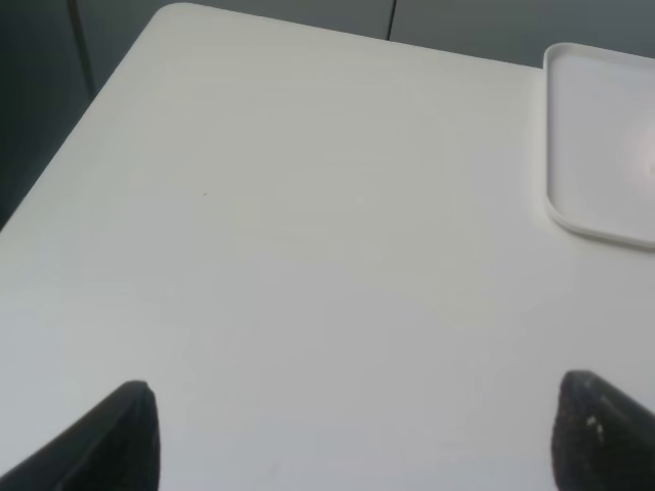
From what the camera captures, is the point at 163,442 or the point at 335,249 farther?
the point at 335,249

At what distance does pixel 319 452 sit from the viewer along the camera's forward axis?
14.91 inches

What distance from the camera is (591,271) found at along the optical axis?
1.624 feet

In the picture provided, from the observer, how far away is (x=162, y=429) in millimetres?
378

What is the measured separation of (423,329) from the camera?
17.43 inches

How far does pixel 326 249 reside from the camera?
483mm

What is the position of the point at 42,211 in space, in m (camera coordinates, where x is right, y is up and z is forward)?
(-0.220, 0.029, 0.474)

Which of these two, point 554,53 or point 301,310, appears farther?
point 554,53

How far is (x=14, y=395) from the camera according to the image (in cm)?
38.1

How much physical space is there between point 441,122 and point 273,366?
308 mm

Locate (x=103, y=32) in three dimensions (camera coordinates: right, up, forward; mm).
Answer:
(-315, 298, 861)

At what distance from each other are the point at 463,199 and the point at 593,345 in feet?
0.52

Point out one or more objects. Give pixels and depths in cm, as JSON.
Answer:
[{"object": "tray", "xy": [594, 134], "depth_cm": 60.8}]

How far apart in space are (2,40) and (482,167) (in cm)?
69.9

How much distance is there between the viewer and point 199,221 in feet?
1.59

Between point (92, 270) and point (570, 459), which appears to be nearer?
point (570, 459)

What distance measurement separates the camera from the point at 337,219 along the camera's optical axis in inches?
19.83

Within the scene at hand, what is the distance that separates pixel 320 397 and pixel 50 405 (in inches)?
6.48
